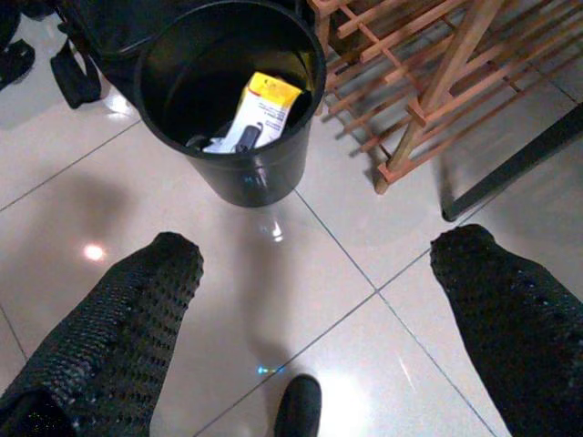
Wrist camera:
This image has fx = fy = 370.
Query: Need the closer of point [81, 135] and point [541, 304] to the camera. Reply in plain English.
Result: Closer: point [541, 304]
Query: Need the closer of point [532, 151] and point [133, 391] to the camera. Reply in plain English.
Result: Closer: point [133, 391]
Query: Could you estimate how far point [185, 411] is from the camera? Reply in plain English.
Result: It's 23.7 in away.
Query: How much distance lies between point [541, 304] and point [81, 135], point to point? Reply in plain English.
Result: Just about 33.5 in.
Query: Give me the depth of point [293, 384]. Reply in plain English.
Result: Around 23.5 in.
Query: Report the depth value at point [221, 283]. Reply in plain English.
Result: About 26.0 in.
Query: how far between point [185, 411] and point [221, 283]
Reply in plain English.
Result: Around 8.5 in.
